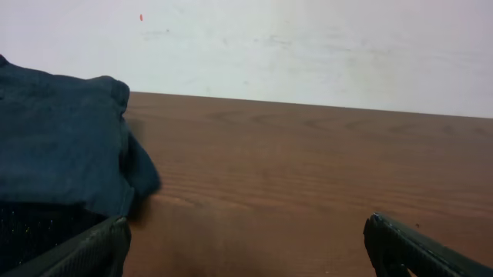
**how far forward must the claw go to be level with the navy garment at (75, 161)
Measure in m.**
0.115m

**how far sideways is the navy garment from the tool tip
Measure in m.**
left: 0.150m

